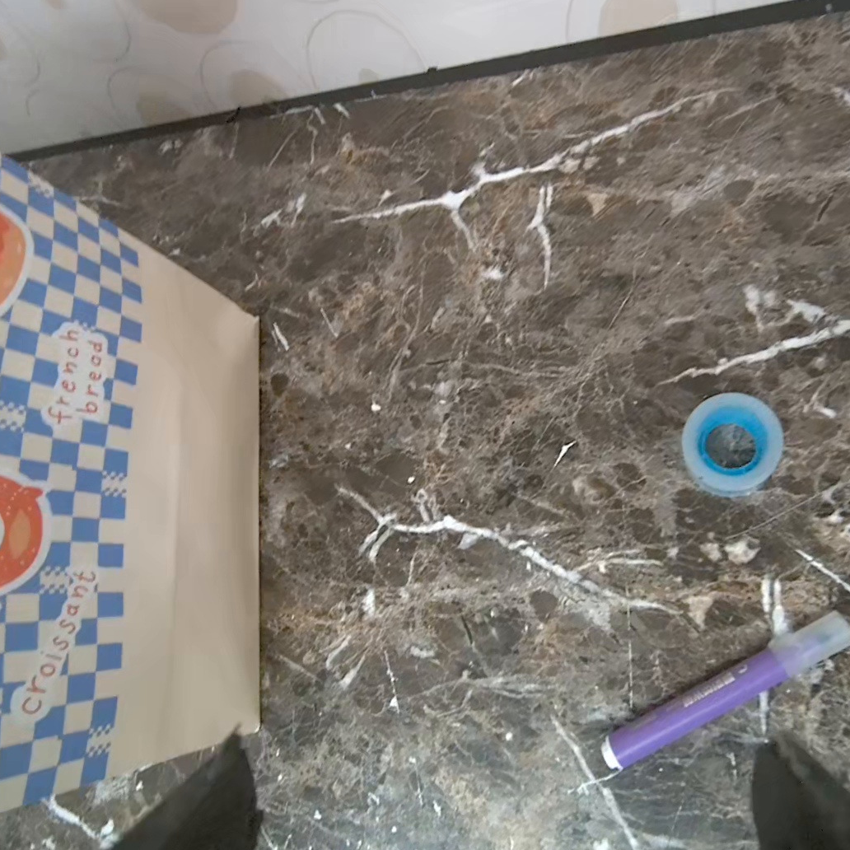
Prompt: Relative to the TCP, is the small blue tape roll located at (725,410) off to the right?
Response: yes

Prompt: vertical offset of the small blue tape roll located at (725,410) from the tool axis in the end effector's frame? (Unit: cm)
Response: 2.3 centimeters down

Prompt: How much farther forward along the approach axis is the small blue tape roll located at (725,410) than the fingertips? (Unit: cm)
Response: around 20.9 centimeters

